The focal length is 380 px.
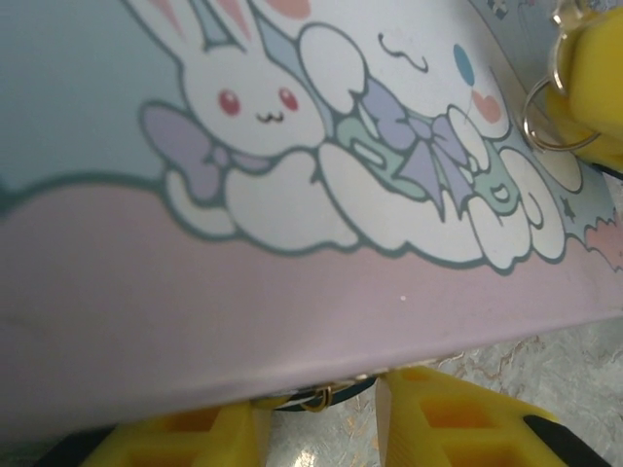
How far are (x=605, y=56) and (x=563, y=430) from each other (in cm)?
6.0

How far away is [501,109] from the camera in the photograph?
2.99 inches

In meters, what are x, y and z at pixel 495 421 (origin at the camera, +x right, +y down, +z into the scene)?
(0.029, 0.031, 0.062)

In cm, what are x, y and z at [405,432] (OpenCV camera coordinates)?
(1.4, 3.2, 6.1)

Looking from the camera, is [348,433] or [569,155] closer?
[569,155]

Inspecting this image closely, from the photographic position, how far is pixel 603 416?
0.23 m

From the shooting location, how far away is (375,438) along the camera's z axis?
0.400ft

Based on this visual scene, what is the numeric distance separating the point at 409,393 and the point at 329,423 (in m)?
0.05

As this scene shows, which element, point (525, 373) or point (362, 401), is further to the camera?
point (525, 373)

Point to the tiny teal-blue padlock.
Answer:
(321,395)

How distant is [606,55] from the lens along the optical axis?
61mm

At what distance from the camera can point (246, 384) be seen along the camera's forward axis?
0.05 metres

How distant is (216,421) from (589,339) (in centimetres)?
27.9

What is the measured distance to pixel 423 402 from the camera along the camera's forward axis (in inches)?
2.70

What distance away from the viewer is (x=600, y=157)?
0.268 feet

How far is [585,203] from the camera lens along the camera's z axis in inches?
3.44
